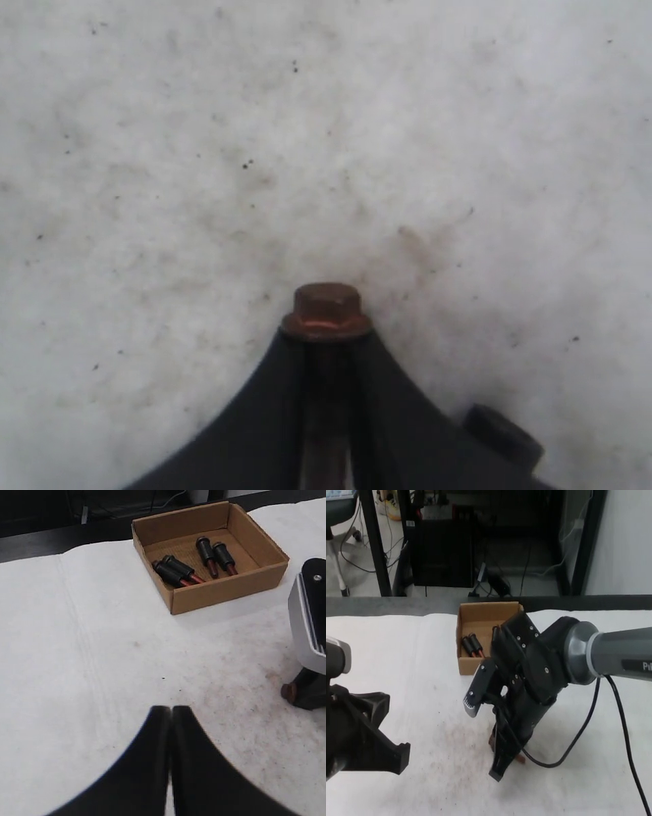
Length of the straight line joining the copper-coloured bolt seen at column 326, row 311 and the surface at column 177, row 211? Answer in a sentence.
distance from the copper-coloured bolt seen at column 326, row 311 to the surface at column 177, row 211 is roughly 4.4 centimeters
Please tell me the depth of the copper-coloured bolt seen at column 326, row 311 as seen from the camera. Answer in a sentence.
The depth of the copper-coloured bolt seen at column 326, row 311 is 10.9 centimeters.
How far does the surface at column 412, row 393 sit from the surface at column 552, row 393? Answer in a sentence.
From the surface at column 552, row 393 to the surface at column 412, row 393 it is 6.0 centimeters.
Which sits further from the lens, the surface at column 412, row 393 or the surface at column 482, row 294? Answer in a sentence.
Between the surface at column 482, row 294 and the surface at column 412, row 393, the object deeper in the scene is the surface at column 482, row 294.
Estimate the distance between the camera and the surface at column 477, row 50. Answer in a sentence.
The surface at column 477, row 50 sits 12.4 centimeters from the camera.
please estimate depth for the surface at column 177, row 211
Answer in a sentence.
The camera depth at the surface at column 177, row 211 is 12.1 centimeters.
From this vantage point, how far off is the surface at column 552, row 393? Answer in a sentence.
Relative to the camera, the surface at column 552, row 393 sits at a depth of 12.6 centimeters.
